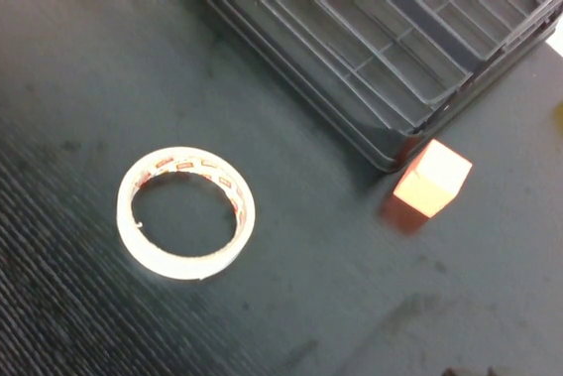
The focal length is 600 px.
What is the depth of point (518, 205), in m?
0.51
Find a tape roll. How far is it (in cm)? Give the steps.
Location: (173, 159)
Endpoints: (117, 213), (254, 213)
Size in the image = 254 - 117 = 137 px
Actual size ≈ 9.2 cm
Depth = focal length · actual size / size in the image = 600 · 9.2 / 137 = 40.3 cm
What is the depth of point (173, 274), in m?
0.40
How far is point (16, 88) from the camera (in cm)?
42.5
